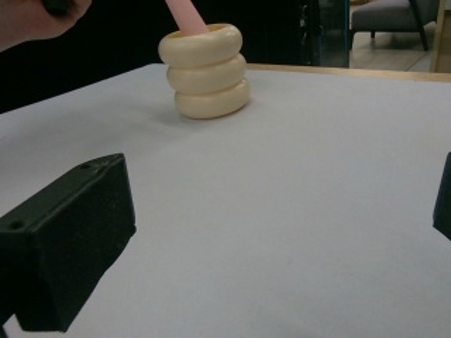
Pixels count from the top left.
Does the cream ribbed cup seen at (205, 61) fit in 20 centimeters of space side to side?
Yes
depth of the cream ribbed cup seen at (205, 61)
I'd say 35.1 centimeters.
